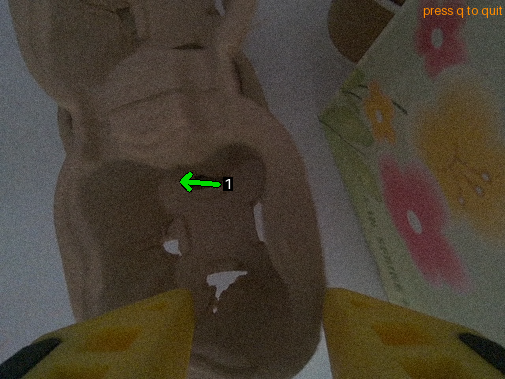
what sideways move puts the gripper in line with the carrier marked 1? 31 millimetres left
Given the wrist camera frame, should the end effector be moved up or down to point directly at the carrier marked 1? up
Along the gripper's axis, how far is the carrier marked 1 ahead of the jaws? 48 millimetres
